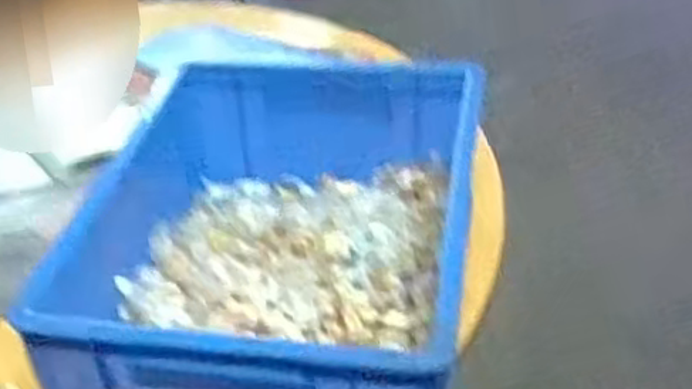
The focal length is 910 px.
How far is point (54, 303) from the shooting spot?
0.613m

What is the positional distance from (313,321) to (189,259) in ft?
0.376

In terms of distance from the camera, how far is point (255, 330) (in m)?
0.628

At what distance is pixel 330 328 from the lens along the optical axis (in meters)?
0.658

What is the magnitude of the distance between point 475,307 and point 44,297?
1.099 feet

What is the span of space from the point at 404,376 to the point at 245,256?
0.246 metres

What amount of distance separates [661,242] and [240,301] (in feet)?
3.743

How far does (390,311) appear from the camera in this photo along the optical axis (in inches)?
26.20

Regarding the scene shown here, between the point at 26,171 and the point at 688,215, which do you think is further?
the point at 688,215

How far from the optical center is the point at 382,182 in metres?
0.813

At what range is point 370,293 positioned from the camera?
69.1 centimetres

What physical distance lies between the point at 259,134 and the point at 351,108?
0.289 ft

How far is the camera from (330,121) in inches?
31.94

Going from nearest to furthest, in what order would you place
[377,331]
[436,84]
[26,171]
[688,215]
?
[377,331] → [436,84] → [26,171] → [688,215]

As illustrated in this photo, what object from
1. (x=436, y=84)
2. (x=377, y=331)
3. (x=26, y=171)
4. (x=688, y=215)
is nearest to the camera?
(x=377, y=331)

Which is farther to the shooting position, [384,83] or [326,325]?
[384,83]

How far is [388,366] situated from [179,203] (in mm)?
366

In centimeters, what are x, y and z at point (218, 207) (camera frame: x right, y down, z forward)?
(-10.9, 1.1, 76.7)

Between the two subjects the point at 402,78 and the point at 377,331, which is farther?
the point at 402,78

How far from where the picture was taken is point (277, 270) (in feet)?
2.286

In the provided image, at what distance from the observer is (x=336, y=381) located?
512 millimetres

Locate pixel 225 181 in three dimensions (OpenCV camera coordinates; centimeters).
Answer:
(-11.1, -1.2, 83.0)

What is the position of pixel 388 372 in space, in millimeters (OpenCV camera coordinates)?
(23, 97, 496)
